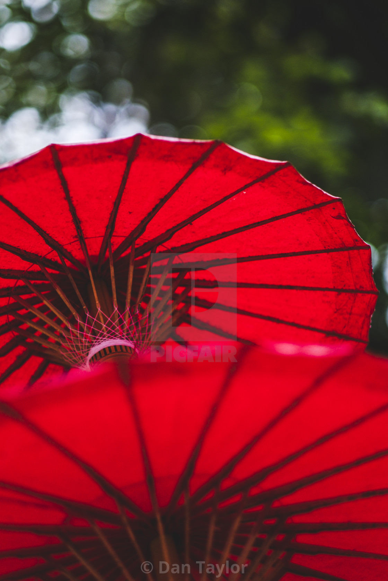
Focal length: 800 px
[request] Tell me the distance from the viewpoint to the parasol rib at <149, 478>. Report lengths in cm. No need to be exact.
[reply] 81
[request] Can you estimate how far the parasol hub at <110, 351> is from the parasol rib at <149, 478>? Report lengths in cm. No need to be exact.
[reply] 23
